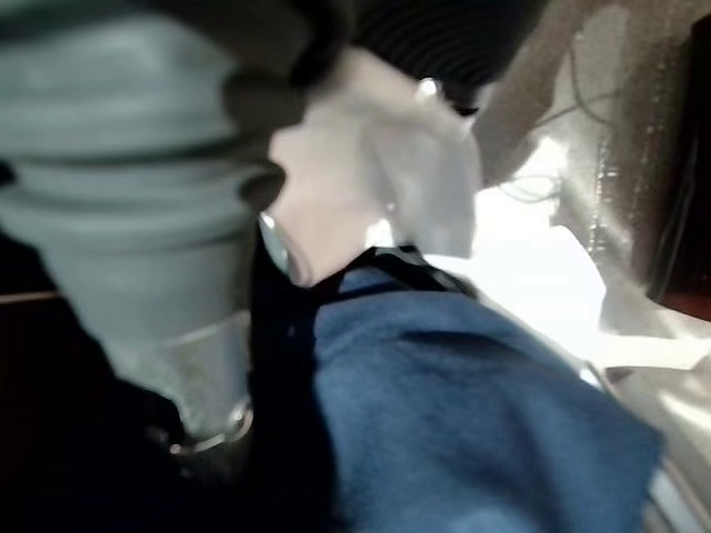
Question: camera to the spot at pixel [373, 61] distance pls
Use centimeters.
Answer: 8.3 centimeters.

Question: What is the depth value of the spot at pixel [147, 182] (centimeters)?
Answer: 5.5 centimeters.

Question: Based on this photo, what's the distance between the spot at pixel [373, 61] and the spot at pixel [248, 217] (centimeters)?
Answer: 5.0 centimeters.

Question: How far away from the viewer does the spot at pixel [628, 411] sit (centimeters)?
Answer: 11.7 centimeters.

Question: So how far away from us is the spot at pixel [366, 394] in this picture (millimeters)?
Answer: 92 millimeters.

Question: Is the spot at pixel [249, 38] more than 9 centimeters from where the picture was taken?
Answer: No.

